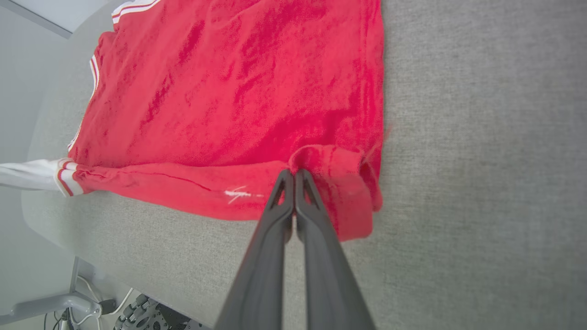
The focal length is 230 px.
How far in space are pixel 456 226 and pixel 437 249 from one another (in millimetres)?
17

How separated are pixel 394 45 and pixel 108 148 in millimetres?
342

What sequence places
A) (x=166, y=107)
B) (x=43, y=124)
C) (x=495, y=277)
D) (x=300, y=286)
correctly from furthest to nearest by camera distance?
1. (x=43, y=124)
2. (x=166, y=107)
3. (x=300, y=286)
4. (x=495, y=277)

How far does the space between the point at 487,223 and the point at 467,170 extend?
0.031 metres

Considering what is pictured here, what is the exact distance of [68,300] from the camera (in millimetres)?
754

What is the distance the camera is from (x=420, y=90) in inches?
5.69

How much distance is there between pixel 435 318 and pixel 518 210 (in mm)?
78

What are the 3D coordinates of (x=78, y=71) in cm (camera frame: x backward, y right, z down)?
(-39.9, -39.8, -17.1)

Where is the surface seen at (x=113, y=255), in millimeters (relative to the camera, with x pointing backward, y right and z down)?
(-274, -225, 117)

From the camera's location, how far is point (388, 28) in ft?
0.526

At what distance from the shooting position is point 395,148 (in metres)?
0.146

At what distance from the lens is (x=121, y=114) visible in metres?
0.286

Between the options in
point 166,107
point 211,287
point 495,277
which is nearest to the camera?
point 495,277

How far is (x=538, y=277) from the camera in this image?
11.0cm

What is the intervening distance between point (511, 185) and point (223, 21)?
0.259 meters

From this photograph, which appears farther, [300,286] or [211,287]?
[211,287]

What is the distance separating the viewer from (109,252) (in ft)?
0.911

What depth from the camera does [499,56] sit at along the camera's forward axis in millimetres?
130

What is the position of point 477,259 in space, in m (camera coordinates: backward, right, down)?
(-0.123, 0.105, 0.055)

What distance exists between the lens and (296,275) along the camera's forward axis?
0.542 feet

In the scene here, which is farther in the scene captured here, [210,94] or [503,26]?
[210,94]

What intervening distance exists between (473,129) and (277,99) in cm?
13.3
